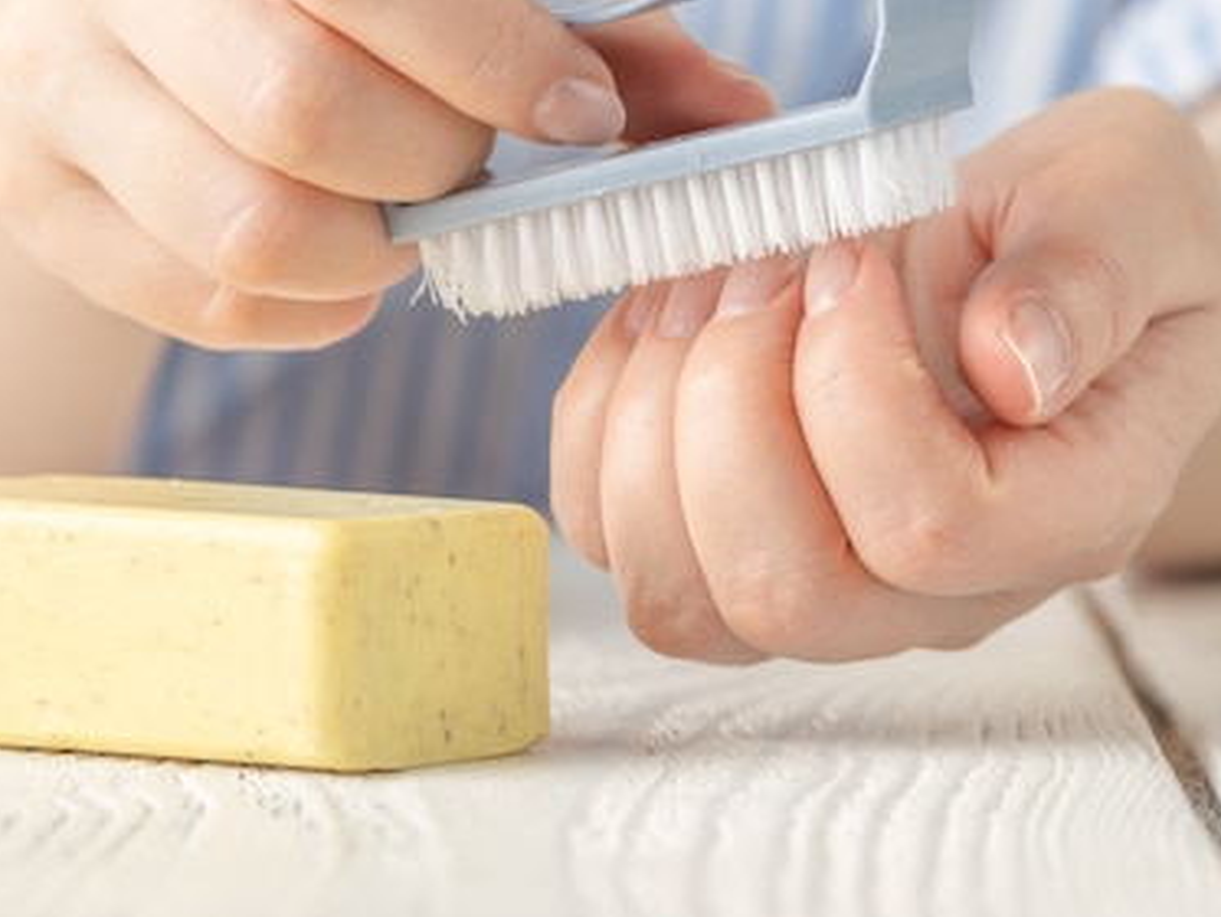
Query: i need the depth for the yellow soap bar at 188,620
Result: Approx. 57.4 centimetres.
